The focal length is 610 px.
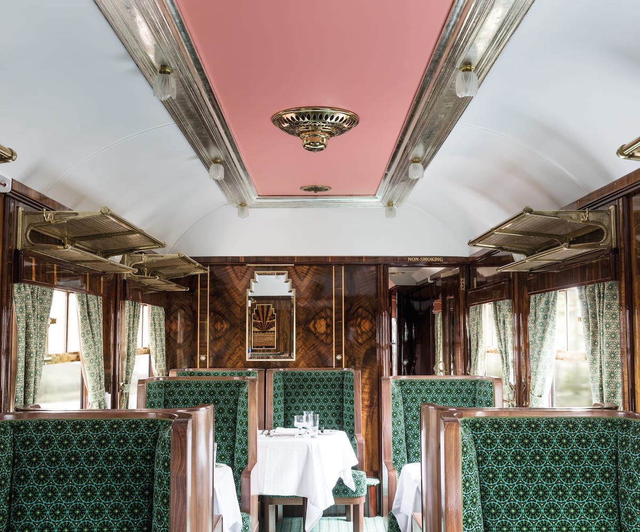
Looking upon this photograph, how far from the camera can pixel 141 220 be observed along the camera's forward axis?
6316 mm

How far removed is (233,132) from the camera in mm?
4484

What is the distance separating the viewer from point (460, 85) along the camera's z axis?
326 cm

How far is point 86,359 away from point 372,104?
3187 millimetres

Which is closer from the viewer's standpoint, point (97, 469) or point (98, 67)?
point (97, 469)

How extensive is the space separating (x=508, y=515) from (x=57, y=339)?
12.0 feet

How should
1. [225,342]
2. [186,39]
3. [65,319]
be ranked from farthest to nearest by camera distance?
[225,342] > [65,319] > [186,39]

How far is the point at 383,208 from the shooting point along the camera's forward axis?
24.2ft

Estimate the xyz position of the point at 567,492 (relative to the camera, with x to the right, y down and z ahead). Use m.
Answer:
(1.06, 0.97, 2.60)

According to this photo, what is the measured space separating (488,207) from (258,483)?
3451 millimetres

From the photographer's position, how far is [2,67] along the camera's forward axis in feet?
9.66

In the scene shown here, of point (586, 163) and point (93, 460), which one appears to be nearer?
point (93, 460)

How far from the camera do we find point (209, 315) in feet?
24.5

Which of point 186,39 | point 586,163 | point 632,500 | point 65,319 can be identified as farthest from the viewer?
point 65,319

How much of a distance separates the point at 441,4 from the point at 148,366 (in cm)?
540

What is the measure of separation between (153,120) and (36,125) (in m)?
0.83

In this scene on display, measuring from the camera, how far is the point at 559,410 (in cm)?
271

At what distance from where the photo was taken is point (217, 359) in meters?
7.42

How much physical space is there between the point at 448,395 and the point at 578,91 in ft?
9.16

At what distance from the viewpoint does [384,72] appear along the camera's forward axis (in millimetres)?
3387

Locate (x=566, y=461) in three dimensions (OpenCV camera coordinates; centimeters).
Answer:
(106, 84, 262)

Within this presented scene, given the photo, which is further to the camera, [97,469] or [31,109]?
[31,109]

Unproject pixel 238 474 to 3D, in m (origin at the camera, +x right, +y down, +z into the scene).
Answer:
(-0.60, 1.53, 4.48)
